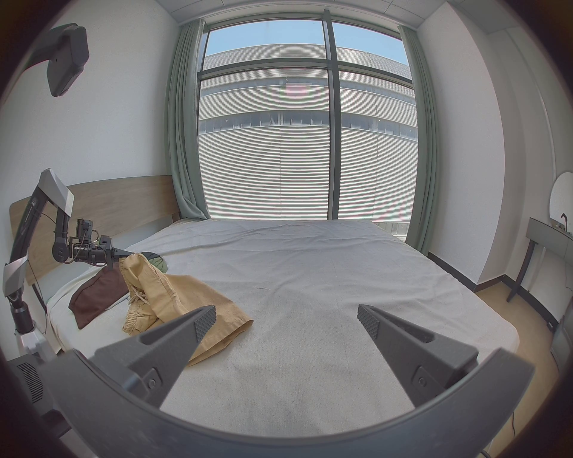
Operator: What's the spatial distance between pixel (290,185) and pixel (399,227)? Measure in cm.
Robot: I'd say 126.1 cm.
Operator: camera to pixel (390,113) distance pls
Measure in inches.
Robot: The depth is 45.2 in.
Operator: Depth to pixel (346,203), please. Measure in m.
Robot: Its depth is about 1.430 m.
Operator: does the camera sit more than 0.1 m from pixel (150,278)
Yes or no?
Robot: yes
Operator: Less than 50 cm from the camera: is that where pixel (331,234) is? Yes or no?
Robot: no
